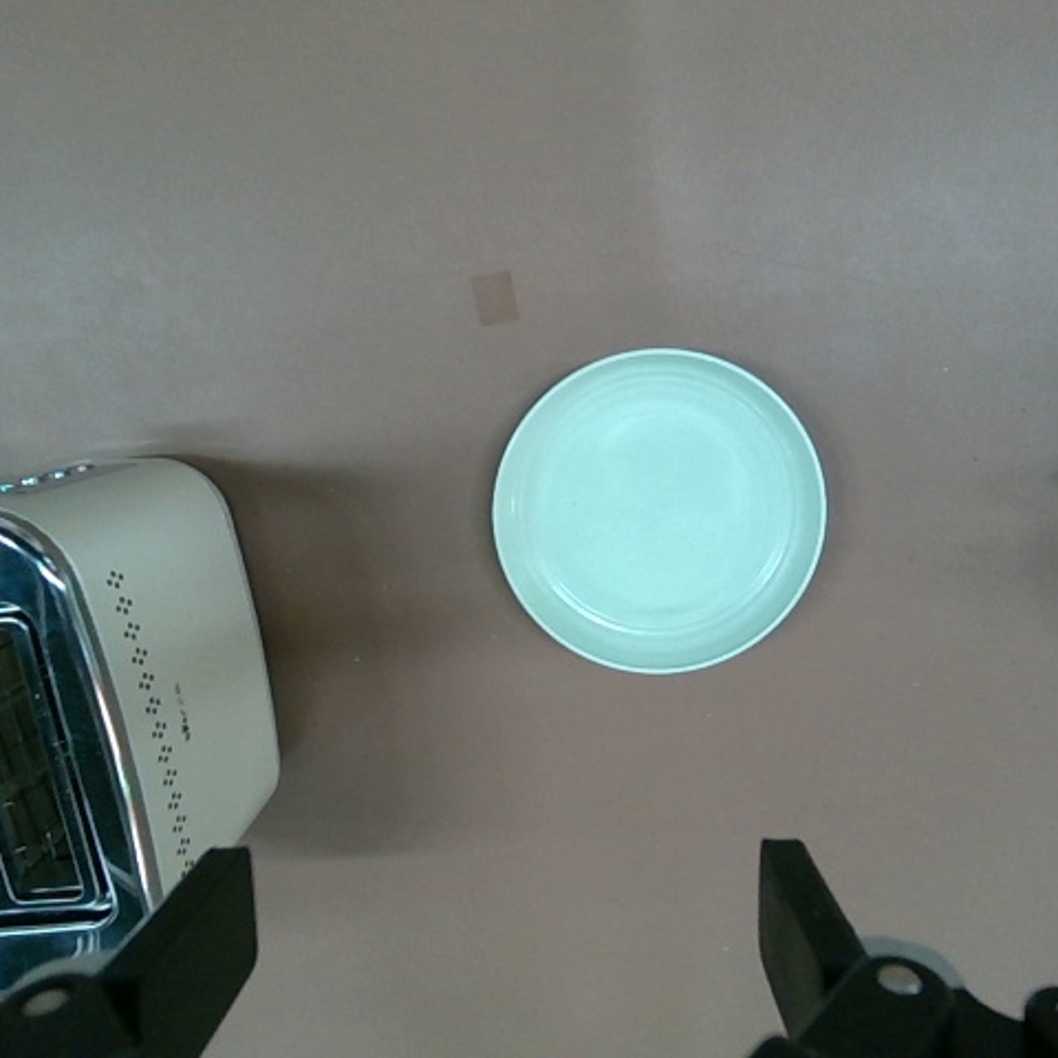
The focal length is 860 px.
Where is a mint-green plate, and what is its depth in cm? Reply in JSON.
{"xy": [660, 483], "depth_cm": 52.4}
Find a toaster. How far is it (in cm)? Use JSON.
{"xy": [67, 611], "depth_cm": 37.5}
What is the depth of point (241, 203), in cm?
50.3
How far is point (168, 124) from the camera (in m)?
0.494
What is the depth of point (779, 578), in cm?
52.7
